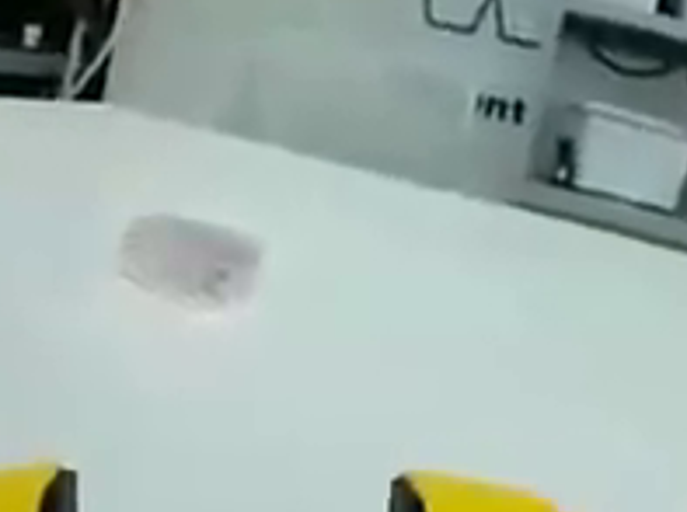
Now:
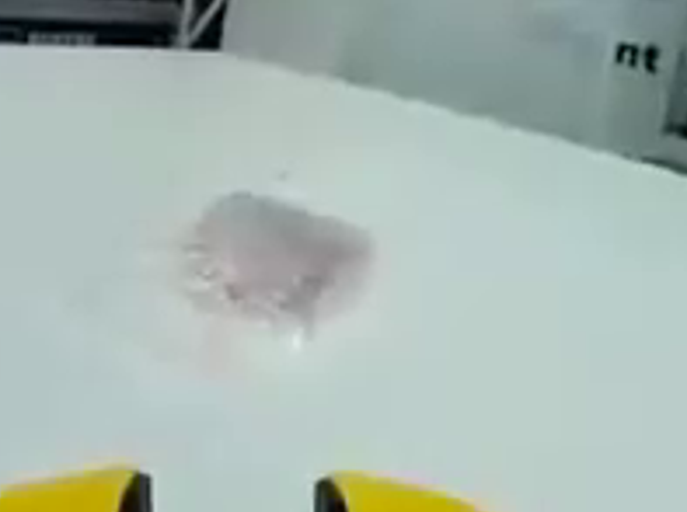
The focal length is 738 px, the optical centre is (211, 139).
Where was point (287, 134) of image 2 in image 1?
[181, 176]
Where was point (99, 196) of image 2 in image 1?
[41, 219]
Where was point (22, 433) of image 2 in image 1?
[36, 363]
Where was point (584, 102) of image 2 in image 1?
[452, 153]
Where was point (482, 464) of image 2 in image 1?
[348, 388]
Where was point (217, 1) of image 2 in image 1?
[102, 54]
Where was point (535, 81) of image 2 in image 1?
[402, 133]
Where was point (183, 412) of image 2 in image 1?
[139, 353]
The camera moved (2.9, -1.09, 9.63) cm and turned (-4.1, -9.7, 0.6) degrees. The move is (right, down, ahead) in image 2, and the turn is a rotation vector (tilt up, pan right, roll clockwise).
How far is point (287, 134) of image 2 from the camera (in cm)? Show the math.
Match in image 1: (181, 176)
Lens distortion: small
Corrected for the turn = (181, 176) rotated by (4.1, 9.7, -0.6) degrees = (307, 123)
Shift in x = 307 - 287 = 20 px
Pixels from centre = 307 - 211 = 96 px
Depth = (focal length * move right - pixels from centre * move ahead) / shift = (738 * 2.9 - 96 * 9.63) / 20 = (2140.2 - 924.48) / 20 = 1215.72 / 20 = 60.8 cm
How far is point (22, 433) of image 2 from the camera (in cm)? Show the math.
Match in image 1: (36, 363)
Lens distortion: too large to triangulate
Depth by eye: about 17.2 cm
